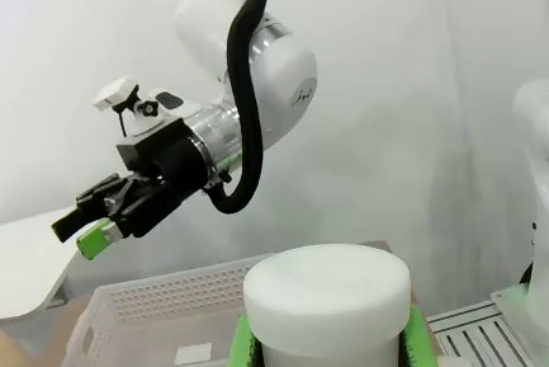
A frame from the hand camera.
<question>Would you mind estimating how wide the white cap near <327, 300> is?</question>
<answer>Maybe 4.7 cm.</answer>
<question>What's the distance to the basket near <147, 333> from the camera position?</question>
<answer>Roughly 64.0 cm from the viewpoint.</answer>
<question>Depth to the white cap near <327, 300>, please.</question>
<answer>It's 11.9 cm away.</answer>
